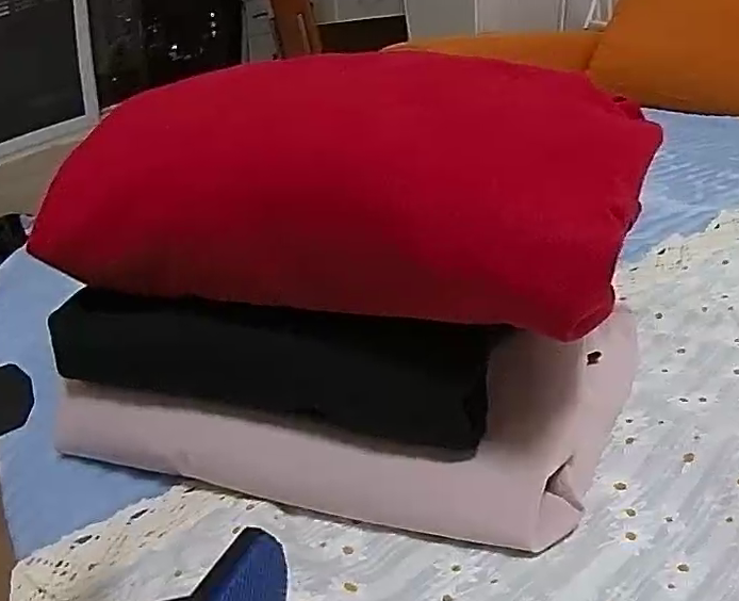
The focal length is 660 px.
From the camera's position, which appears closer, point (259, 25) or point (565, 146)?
point (565, 146)

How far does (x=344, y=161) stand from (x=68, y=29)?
102.02 inches

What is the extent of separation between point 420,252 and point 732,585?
0.17 meters

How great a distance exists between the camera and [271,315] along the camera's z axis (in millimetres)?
294

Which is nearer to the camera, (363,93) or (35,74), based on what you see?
(363,93)

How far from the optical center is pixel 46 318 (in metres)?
0.56

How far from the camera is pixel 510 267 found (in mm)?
215

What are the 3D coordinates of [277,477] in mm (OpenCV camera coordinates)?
(-45, 80, 299)

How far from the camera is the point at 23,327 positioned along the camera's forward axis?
1.791 ft

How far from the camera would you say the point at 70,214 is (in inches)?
12.72

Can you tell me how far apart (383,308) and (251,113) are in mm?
119

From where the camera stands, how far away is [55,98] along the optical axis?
2343mm

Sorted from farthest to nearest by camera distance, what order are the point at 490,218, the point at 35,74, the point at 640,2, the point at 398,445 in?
1. the point at 35,74
2. the point at 640,2
3. the point at 398,445
4. the point at 490,218

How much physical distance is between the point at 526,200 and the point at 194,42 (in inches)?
108.94

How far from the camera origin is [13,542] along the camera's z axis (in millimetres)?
328

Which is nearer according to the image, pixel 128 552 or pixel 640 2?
pixel 128 552

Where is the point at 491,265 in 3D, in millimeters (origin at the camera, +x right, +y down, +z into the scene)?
(40, -12, 217)

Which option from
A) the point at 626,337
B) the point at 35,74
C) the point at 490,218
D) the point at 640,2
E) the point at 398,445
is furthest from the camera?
the point at 35,74

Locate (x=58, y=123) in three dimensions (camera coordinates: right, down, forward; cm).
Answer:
(-128.2, -69.4, 237.7)

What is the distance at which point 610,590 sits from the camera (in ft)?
0.75

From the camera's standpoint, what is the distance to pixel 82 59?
2.36 metres

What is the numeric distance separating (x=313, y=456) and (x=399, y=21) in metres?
1.69

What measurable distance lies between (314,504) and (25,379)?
0.493 feet
